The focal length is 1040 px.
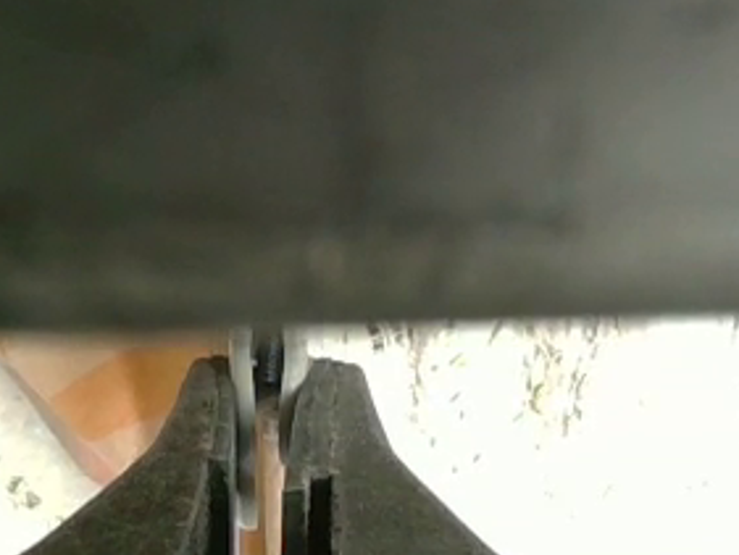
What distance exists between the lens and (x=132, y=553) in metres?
0.076

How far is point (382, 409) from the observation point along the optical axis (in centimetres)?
35.9

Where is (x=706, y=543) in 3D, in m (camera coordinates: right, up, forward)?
(0.149, -0.117, 0.470)

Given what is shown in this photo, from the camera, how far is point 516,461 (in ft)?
1.305

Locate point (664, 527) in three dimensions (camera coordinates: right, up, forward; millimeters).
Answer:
(126, -106, 452)

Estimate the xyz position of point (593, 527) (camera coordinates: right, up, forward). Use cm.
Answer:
(9.0, -10.0, 42.7)

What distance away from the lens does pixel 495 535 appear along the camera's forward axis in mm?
398

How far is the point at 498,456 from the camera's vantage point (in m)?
0.392

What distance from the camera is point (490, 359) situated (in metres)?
0.382

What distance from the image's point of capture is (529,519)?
406 millimetres

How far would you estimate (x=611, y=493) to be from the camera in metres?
0.430

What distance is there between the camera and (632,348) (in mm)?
424
